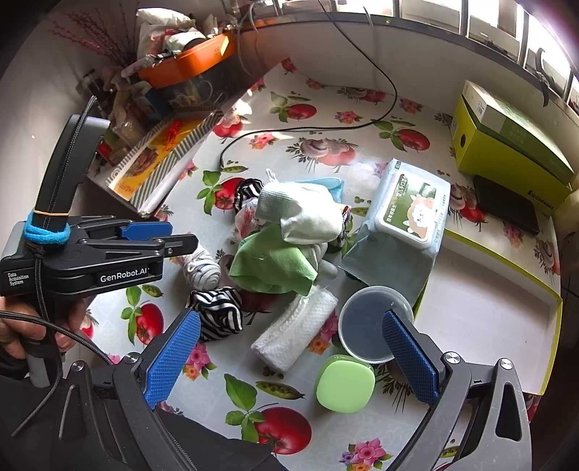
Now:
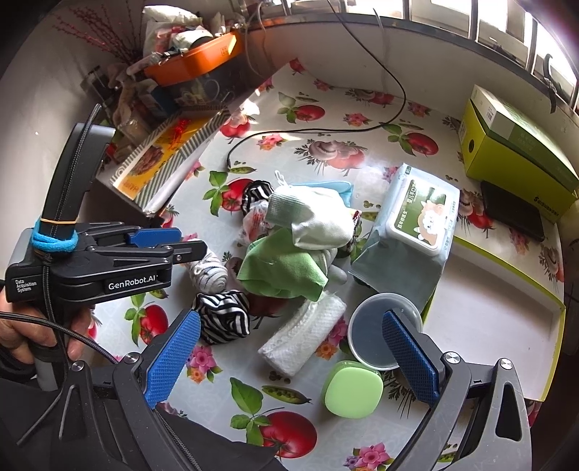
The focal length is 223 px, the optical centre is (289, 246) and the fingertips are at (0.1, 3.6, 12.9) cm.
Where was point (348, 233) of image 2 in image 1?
[336, 227]
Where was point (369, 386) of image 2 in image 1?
[361, 380]
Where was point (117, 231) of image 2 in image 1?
[108, 224]
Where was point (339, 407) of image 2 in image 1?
[332, 402]
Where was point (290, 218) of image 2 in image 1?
[278, 214]
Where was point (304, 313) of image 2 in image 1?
[296, 308]
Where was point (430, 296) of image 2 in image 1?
[422, 290]
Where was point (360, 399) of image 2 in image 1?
[353, 393]
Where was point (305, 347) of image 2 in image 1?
[297, 342]
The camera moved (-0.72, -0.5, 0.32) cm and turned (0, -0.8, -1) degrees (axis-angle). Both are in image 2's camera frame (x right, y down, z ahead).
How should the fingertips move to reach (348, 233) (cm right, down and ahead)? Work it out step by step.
In image 1: (336, 227)
Lens distortion: small
With the camera's turn undone = (336, 227) rotated by (0, 0.8, 1) degrees = (340, 228)
Disparity in x = 340 − 348 = -8 px, too small to triangulate
Estimated depth ≈ 21.0 cm
Right of the camera ≈ 5.7 cm
Down from the camera ≈ -1.3 cm
From the fingertips = (right, down, depth) − fingertips = (5.7, -1.3, 21.0) − (0.1, 3.6, 12.9) = (5.6, -4.9, 8.1) cm
If I closed now, would that point be between the fingertips? no
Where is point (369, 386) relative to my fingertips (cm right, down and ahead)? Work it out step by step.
In image 1: (361, 380)
Lens distortion: too large to triangulate
Estimated depth ≈ 15.3 cm
Right of the camera ≈ 6.8 cm
Down from the camera ≈ 11.9 cm
From the fingertips = (right, down, depth) − fingertips = (6.8, 11.9, 15.3) − (0.1, 3.6, 12.9) = (6.7, 8.3, 2.4) cm
If I closed now, would that point be between the fingertips? no
